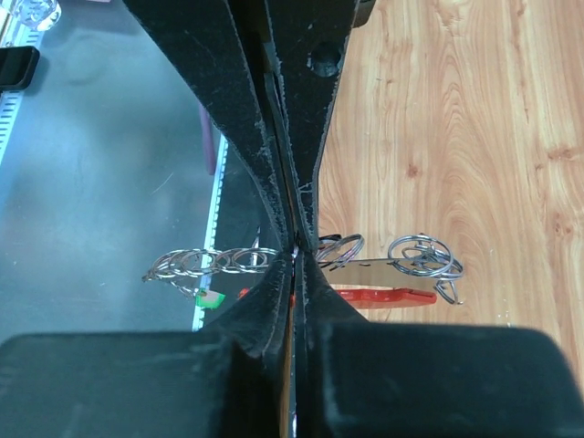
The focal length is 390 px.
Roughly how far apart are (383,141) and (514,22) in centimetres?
24.2

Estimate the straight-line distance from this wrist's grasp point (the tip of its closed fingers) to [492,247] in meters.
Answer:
0.359

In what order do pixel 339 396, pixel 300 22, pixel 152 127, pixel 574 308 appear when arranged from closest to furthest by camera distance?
pixel 339 396, pixel 300 22, pixel 574 308, pixel 152 127

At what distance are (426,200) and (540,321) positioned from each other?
0.171 meters

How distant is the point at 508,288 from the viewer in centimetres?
41.3

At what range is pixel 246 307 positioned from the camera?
0.093 meters

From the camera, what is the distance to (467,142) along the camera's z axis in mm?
469

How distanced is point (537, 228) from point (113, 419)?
1.601 feet

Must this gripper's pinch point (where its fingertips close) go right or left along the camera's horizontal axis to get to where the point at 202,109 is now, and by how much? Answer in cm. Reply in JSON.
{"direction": "left", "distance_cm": 11.9}

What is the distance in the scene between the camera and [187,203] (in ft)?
1.646

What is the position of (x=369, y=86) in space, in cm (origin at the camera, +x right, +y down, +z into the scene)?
(10.2, -17.5, 51.5)

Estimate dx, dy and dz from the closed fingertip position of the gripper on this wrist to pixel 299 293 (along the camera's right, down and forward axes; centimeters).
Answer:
(0.7, 0.2, -4.7)

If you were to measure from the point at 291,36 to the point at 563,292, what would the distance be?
44.4 cm

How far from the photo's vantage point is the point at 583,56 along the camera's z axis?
47.8 centimetres

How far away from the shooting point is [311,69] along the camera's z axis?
0.292 ft

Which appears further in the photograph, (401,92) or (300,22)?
(401,92)

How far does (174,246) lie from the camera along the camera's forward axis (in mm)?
487

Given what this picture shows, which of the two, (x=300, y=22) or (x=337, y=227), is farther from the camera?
(x=337, y=227)

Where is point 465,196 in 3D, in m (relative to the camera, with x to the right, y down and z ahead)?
(0.201, -0.026, 0.451)

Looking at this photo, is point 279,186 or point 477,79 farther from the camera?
point 477,79

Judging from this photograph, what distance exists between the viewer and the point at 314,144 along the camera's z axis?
4.22 inches

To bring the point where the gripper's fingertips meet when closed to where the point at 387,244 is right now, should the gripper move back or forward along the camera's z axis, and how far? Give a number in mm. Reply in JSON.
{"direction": "forward", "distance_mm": 300}

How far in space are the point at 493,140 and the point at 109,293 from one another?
50.2cm

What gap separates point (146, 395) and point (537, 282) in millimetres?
469

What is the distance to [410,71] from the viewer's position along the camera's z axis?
51.2 cm

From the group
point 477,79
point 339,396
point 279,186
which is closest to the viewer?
point 339,396

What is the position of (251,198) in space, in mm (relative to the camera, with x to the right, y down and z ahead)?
(-50, -26, 488)
